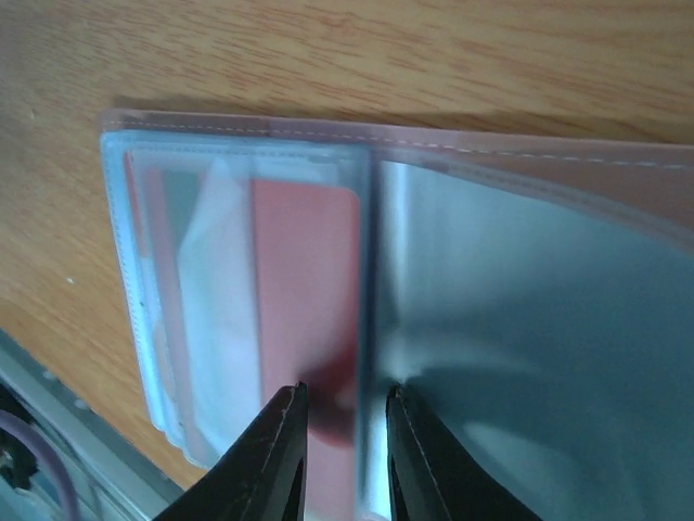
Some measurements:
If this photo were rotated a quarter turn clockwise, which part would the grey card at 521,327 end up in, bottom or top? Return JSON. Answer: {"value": "bottom"}
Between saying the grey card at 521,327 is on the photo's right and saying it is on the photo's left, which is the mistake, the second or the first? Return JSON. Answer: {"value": "the second"}
